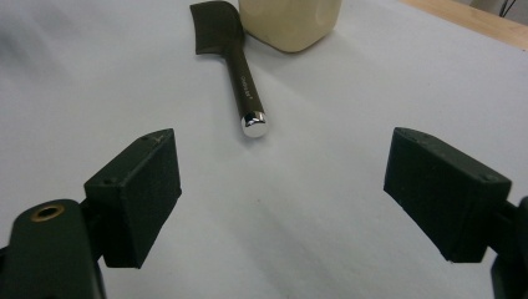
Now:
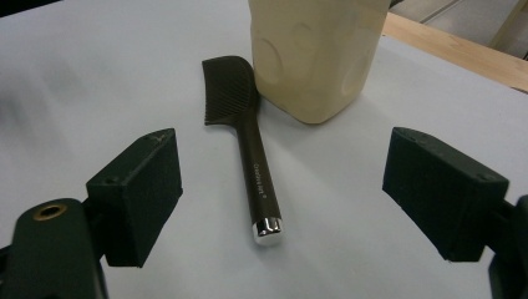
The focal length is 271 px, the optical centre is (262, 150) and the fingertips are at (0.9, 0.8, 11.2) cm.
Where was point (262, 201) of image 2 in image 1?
[248, 101]
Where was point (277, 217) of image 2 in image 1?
[261, 112]
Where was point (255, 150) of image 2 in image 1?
[242, 66]
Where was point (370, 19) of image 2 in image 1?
out of view
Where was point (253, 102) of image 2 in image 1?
[239, 36]
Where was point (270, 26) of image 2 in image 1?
out of view
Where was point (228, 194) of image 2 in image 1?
[219, 106]
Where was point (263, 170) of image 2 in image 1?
[249, 80]
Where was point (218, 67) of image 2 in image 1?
[205, 9]
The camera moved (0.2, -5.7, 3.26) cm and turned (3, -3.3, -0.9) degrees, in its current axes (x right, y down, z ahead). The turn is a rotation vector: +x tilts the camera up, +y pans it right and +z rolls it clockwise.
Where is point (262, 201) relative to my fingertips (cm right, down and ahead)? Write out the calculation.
Same point in image 1: (248, 101)
Lens distortion: small
With the camera's turn undone = (248, 101) rotated by (-3, 3.3, 0.9) degrees = (264, 115)
Parallax in y = 115 - 201 = -86 px
Pixels from centre = 115 - 150 = -35 px
Depth = (focal length * move down - pixels from centre * move ahead) / parallax = (271 * (-5.7) - (-35) * 3.26) / (-86) = (-1544.7 - (-114.1)) / (-86) = -1430.6 / (-86) = 16.6 cm
Right of the camera = (x - centre x) * depth / focal length = (262 - 262) * 16.6 / 271 = 0.0 cm
Down from the camera = (y - centre y) * depth / focal length = (201 - 150) * 16.6 / 271 = 3.1 cm
From the fingertips = (right, down, depth) - fingertips = (0.0, 3.1, 16.6) - (0.9, 0.8, 11.2) = (-0.9, 2.3, 5.4) cm
Between the fingers? no
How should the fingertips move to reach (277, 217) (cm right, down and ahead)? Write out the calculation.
Same point in image 1: (261, 112)
Lens distortion: small
With the camera's turn undone = (261, 112) rotated by (-3, 3.3, 0.9) degrees = (277, 126)
Parallax in y = 126 - 217 = -91 px
Pixels from centre = 126 - 150 = -24 px
Depth = (focal length * move down - pixels from centre * move ahead) / parallax = (271 * (-5.7) - (-24) * 3.26) / (-91) = (-1544.7 - (-78.24)) / (-91) = -1466.46 / (-91) = 16.1 cm
Right of the camera = (x - centre x) * depth / focal length = (277 - 262) * 16.1 / 271 = 0.9 cm
Down from the camera = (y - centre y) * depth / focal length = (217 - 150) * 16.1 / 271 = 4.0 cm
From the fingertips = (right, down, depth) - fingertips = (0.9, 4.0, 16.1) - (0.9, 0.8, 11.2) = (0.0, 3.2, 4.9) cm
Between the fingers? no
